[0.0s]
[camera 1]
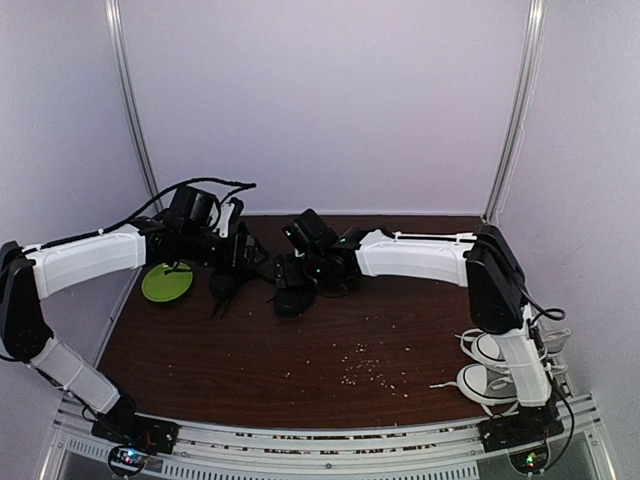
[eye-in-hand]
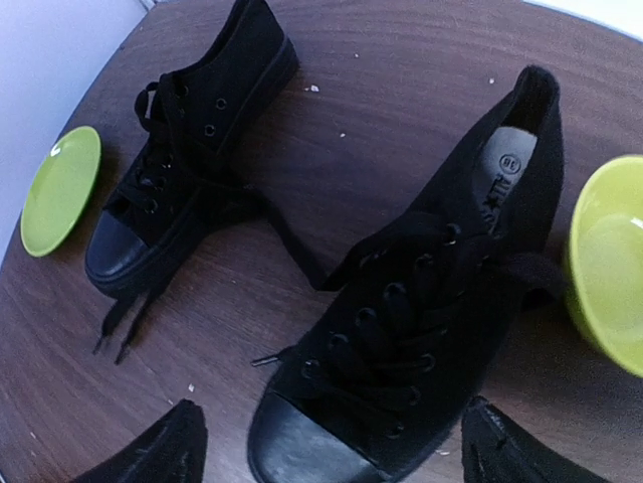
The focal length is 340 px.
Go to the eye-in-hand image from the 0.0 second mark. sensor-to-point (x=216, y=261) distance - 8.8 inches
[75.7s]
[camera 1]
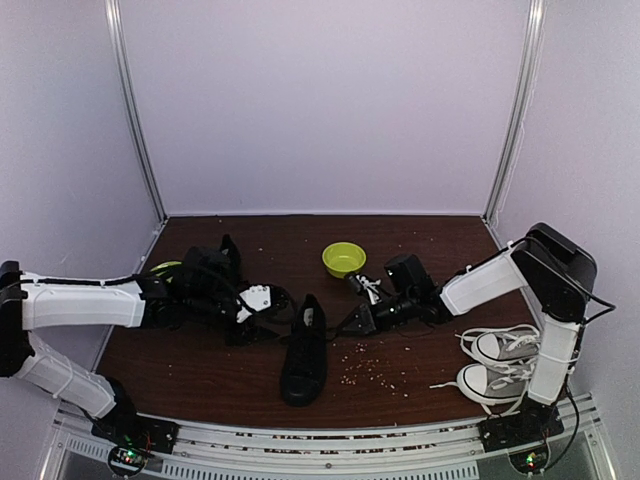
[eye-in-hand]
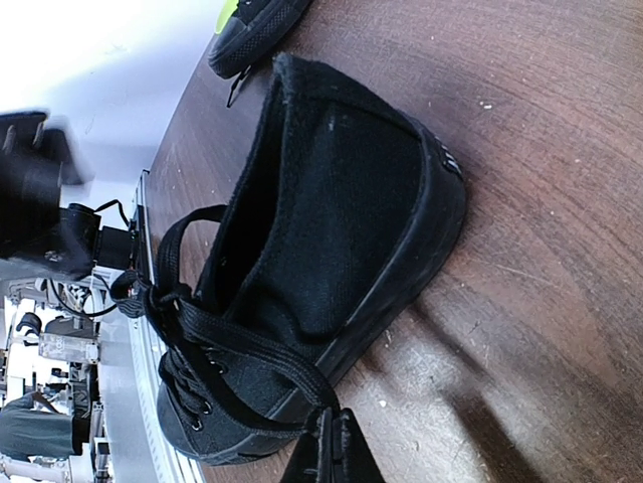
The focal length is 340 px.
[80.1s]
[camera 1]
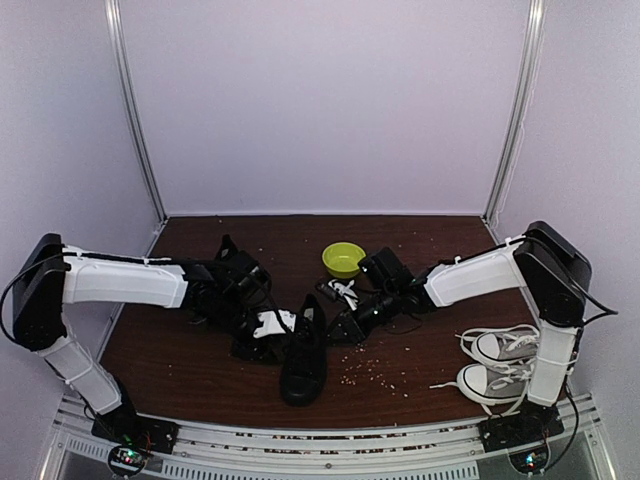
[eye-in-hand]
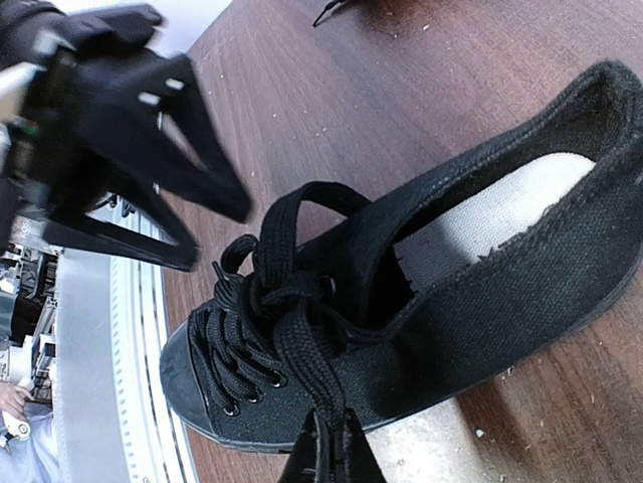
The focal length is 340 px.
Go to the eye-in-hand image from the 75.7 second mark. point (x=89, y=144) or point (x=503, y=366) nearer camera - Point (x=503, y=366)
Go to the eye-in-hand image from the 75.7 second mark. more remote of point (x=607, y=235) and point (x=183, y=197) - Point (x=183, y=197)
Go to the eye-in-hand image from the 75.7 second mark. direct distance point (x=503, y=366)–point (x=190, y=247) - 11.4 inches
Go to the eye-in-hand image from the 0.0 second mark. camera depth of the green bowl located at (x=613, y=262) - 5.9 inches
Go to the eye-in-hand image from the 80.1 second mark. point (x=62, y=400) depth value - 17.5 inches
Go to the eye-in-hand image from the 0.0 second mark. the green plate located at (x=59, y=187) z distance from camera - 11.7 inches
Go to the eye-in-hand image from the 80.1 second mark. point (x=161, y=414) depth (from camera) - 9.3 inches
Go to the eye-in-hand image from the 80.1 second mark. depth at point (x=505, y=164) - 3.4 inches
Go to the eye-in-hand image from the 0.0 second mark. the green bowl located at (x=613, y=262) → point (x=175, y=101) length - 11.4 inches
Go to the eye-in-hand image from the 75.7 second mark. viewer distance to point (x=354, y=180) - 3.6 inches
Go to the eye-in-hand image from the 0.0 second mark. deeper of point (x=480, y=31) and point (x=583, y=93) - Point (x=480, y=31)
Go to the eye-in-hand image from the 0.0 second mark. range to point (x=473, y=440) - 3.4 inches
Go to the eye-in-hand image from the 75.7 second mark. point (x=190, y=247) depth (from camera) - 12.3 inches
